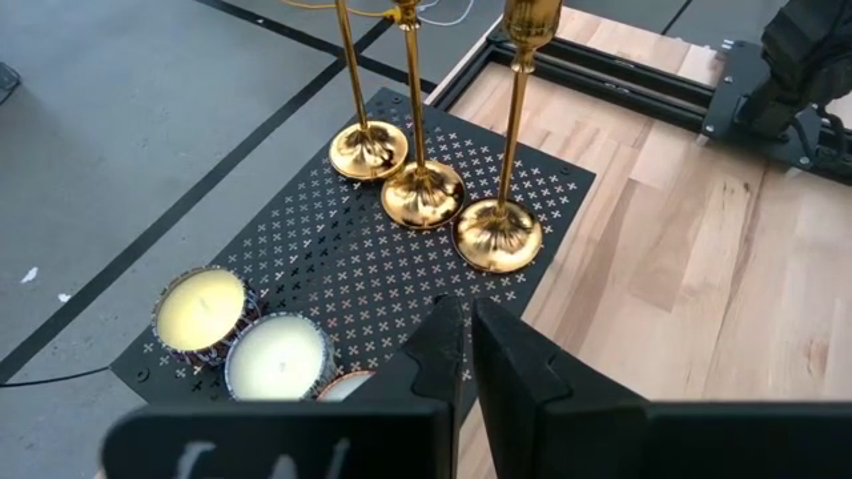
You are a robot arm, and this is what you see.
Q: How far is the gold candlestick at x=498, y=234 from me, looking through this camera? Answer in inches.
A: Approximately 12.4 inches.
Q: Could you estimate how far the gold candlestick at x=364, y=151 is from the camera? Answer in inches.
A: Approximately 14.2 inches.
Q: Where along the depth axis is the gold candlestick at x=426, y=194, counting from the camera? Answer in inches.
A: Approximately 13.2 inches.
